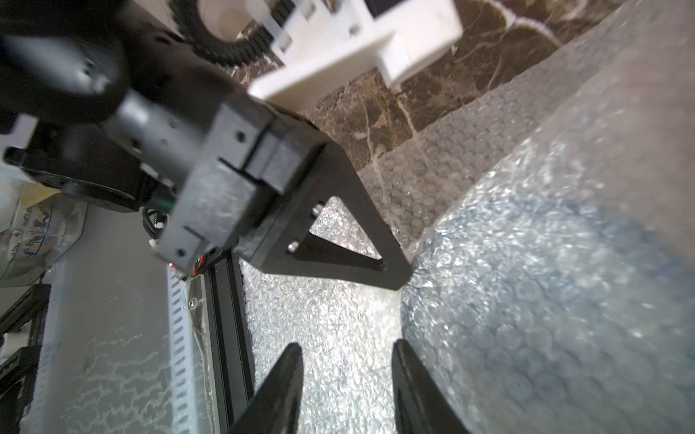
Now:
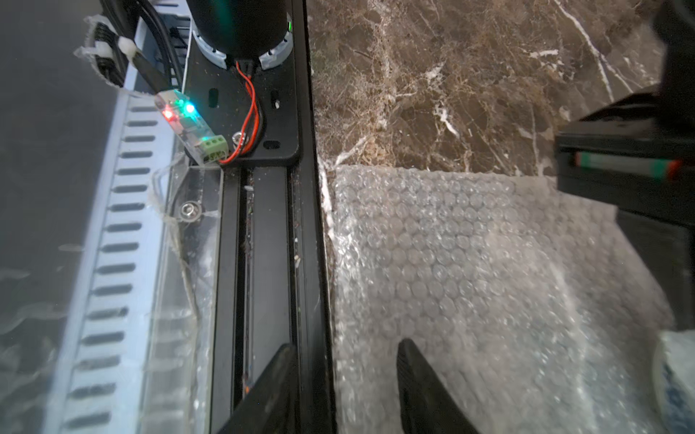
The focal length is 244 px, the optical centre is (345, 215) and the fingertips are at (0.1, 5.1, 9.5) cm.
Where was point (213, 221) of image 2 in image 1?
[203, 303]
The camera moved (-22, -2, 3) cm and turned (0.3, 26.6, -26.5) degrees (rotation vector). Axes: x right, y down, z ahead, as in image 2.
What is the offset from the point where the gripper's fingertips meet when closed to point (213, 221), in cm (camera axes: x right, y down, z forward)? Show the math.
Same point in image 1: (203, 303)
Lens distortion: small
Corrected for the turn = (203, 303) rotated by (-0.3, -26.6, 26.5) degrees = (-77, 204)
Disparity in x = -77 − 213 = -290 px
Pixels from centre = -77 − 345 = -422 px
Depth = (focal length × move right − pixels from centre × move ahead) / disparity = (244 × (-22) − (-422) × 3) / (-290) = (-5368 − (-1266)) / (-290) = -4102 / (-290) = 14.1 cm
Right of the camera = (x − centre x) × depth / focal length = (213 − 345) × 14.1 / 244 = -7.6 cm
Down from the camera = (y − centre y) × depth / focal length = (221 − 215) × 14.1 / 244 = 0.3 cm
From the fingertips = (right, down, depth) − fingertips = (-7.6, 0.3, 14.1) − (0.1, 5.1, 9.5) = (-7.7, -4.8, 4.6) cm
Between the fingers? no
